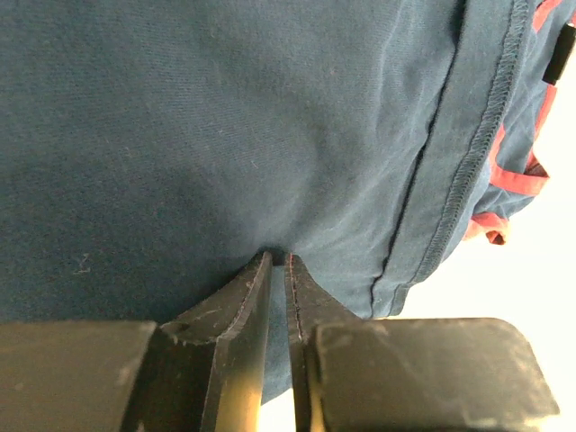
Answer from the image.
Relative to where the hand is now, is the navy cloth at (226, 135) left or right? Left.
